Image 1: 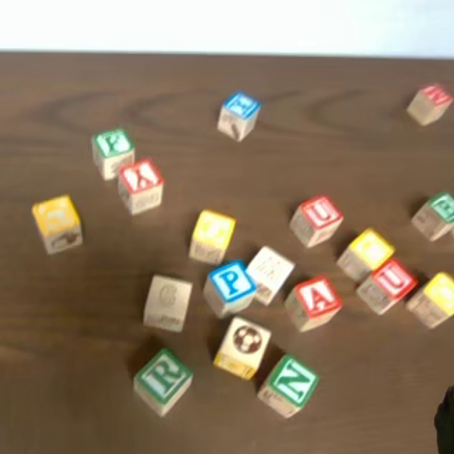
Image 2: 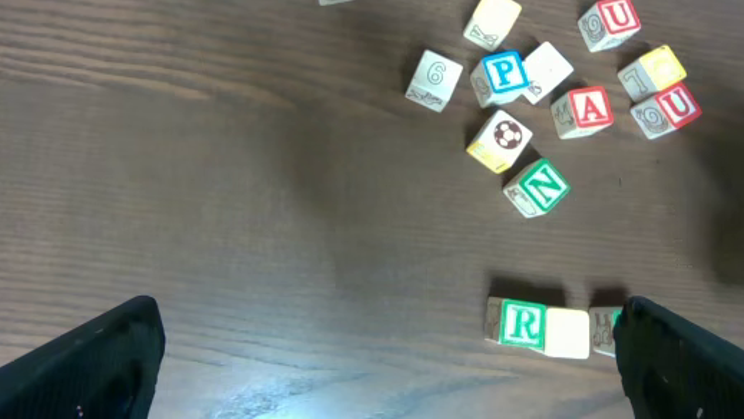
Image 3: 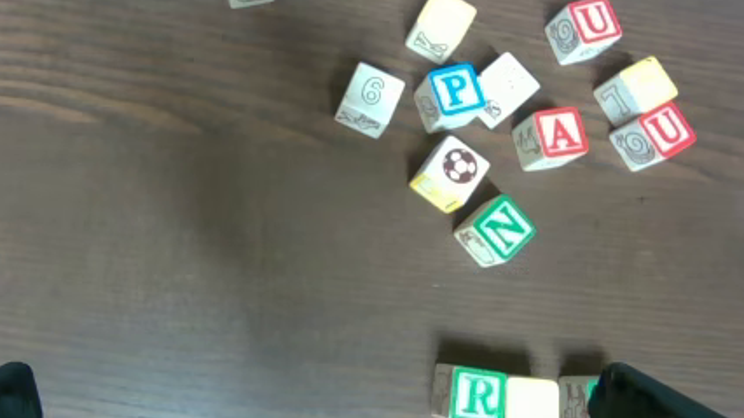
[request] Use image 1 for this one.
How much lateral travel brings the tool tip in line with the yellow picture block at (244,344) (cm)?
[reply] right 2.5 cm
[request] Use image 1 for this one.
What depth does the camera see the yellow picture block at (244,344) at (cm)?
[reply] 33.2 cm
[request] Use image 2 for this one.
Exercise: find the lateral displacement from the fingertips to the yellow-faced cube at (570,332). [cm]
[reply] right 12.1 cm
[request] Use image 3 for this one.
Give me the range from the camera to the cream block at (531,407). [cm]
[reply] 30.1 cm
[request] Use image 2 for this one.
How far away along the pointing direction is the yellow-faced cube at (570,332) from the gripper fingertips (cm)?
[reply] 15.1 cm
